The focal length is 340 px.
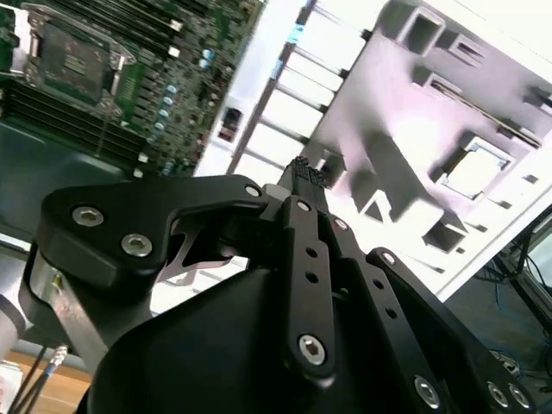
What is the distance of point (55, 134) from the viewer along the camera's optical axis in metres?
0.360

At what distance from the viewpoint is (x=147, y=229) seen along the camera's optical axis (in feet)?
0.257

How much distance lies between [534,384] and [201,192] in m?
2.595

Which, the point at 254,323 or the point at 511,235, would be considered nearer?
the point at 254,323

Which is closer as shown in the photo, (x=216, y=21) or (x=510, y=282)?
(x=216, y=21)

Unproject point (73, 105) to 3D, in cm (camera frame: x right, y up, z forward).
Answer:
(-20.4, 10.1, 34.4)

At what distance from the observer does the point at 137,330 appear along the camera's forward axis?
0.198ft

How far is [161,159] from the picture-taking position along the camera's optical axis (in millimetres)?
373

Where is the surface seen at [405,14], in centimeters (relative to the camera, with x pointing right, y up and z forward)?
(10.9, 15.8, 28.1)

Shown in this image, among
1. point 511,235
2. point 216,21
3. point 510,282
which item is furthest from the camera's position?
point 510,282

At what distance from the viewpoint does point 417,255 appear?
458 millimetres

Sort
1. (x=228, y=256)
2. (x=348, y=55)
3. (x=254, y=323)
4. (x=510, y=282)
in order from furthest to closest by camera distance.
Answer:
(x=510, y=282) → (x=348, y=55) → (x=228, y=256) → (x=254, y=323)

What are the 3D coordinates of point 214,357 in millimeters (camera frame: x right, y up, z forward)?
(-11, -27, 61)

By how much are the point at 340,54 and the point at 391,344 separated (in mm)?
313

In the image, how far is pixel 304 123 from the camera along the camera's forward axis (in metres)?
0.367

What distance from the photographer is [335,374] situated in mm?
62

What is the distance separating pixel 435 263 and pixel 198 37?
400 mm

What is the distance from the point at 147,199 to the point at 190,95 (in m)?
0.274

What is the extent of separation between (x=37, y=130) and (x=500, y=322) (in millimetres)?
2046

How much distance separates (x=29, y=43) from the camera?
1.016 ft

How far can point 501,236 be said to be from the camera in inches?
17.14

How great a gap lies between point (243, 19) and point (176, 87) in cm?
9.0
